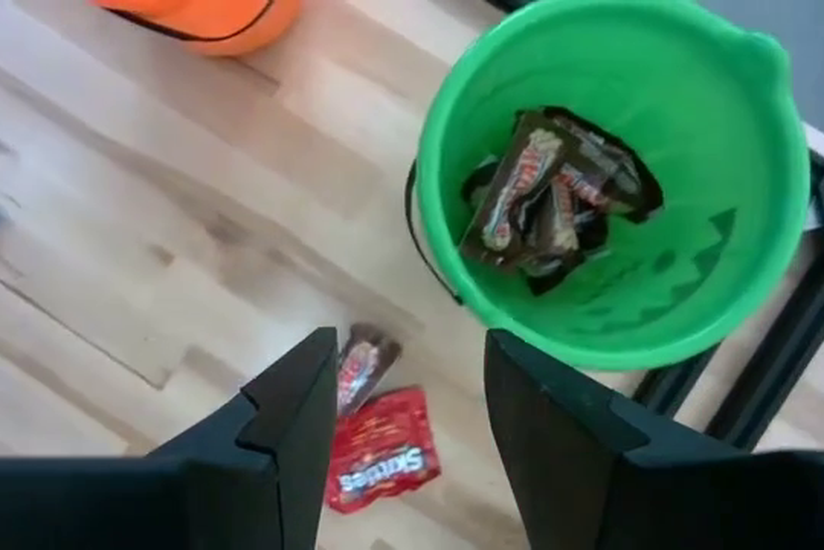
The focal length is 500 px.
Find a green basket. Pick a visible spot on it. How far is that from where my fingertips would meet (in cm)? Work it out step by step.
Where the fingertips would meet: at (424, 356), depth ~ 10.9 cm
Green basket: at (714, 153), depth ~ 24.8 cm
Forward = object depth - fingertip depth = 24.8 - 10.9 = 13.9 cm
Right of the fingertips ~ 16.0 cm
Down from the fingertips ~ -7.8 cm
Straight-line distance = sqrt(forward**2 + right**2 + down**2) = sqrt(13.9**2 + 16.0**2 + (-7.8)**2) = 22.6 cm
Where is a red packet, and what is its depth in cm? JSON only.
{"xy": [386, 448], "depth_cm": 33.9}
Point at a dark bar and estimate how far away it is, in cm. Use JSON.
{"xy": [359, 364], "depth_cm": 32.6}
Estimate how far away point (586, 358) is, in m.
0.212
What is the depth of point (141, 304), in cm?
35.5
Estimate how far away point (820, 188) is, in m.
0.317
